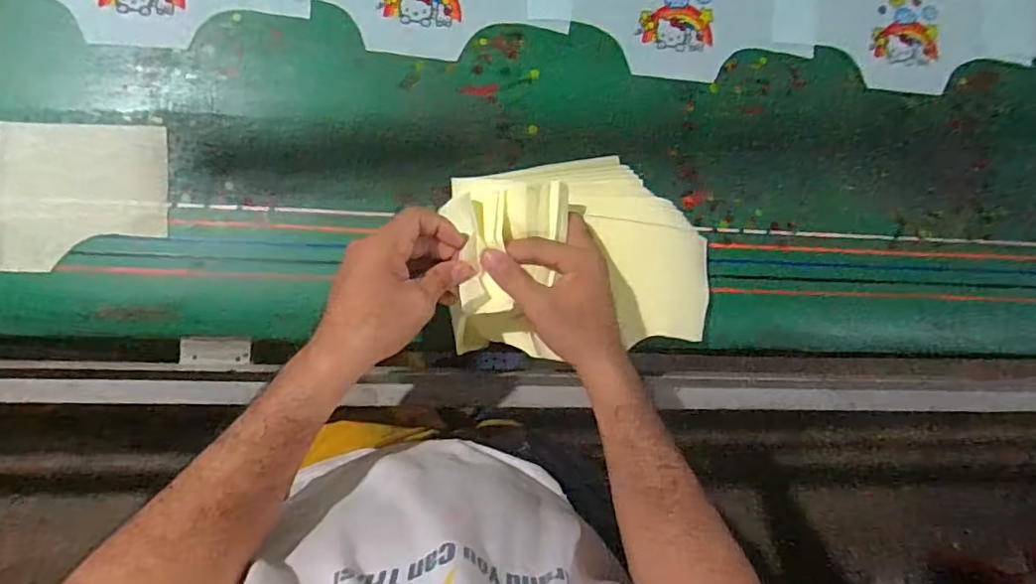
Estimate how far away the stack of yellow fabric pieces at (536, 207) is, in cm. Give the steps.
Edges: (462, 257), (707, 257)
Real size: about 22.3 cm
Size in the image = 707 - 462 = 245 px
Focal length: about 560 px
Distance = focal length * real size / size in the image = 560 * 22.3 / 245 = 51.0 cm
